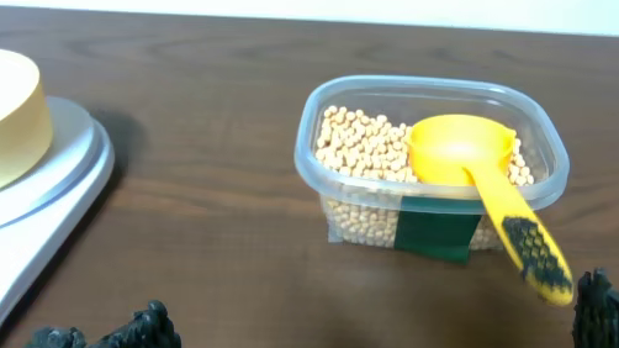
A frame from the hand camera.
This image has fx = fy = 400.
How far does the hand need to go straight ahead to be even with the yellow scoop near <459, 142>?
Looks like 17.9 centimeters.
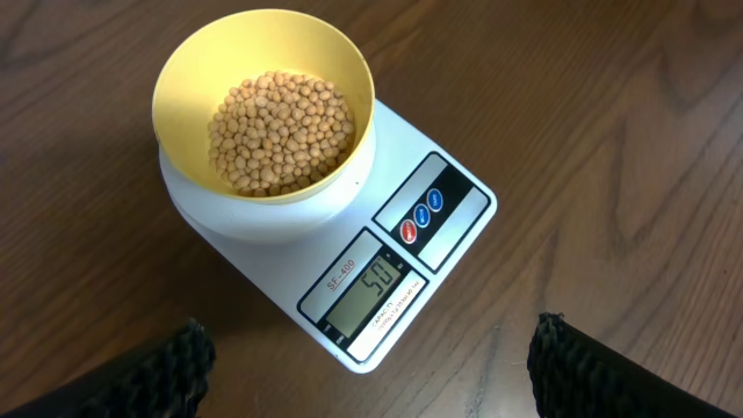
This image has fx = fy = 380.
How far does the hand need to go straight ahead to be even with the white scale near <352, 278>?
Looks like 12.5 centimeters.
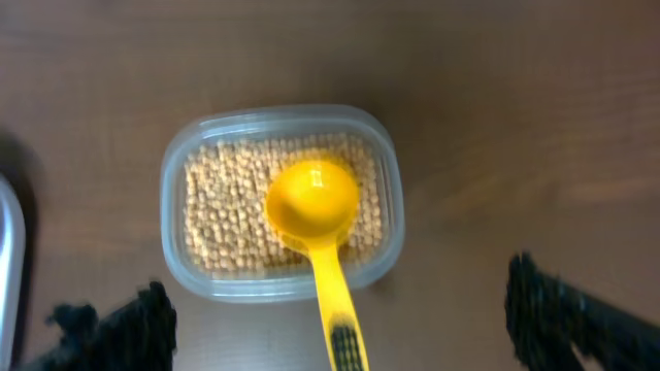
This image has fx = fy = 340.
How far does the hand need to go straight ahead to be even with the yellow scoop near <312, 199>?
Looks like 14.0 centimeters.
